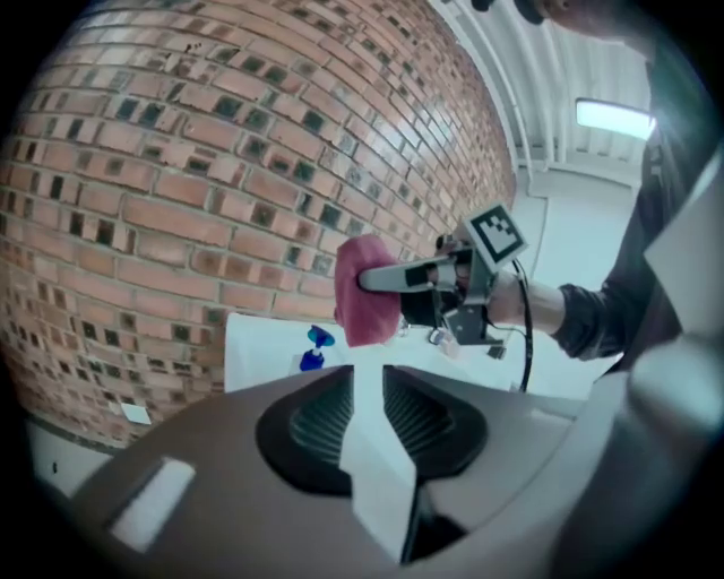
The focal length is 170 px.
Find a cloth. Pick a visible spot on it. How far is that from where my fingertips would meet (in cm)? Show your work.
Where the fingertips would meet: pixel (375, 364), depth ≈ 11.0 cm
Cloth: pixel (365, 293), depth ≈ 19.3 cm
Ahead = object depth - fingertip depth = 19.3 - 11.0 = 8.3 cm
Right of the fingertips ≈ -0.5 cm
Down from the fingertips ≈ -4.6 cm
Distance = sqrt(ahead^2 + right^2 + down^2) = sqrt(8.3^2 + (-0.5)^2 + (-4.6)^2) = 9.5 cm
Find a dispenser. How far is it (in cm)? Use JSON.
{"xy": [315, 352], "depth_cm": 20.6}
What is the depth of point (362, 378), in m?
0.409
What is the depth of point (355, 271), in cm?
19.8
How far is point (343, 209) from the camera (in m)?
0.409
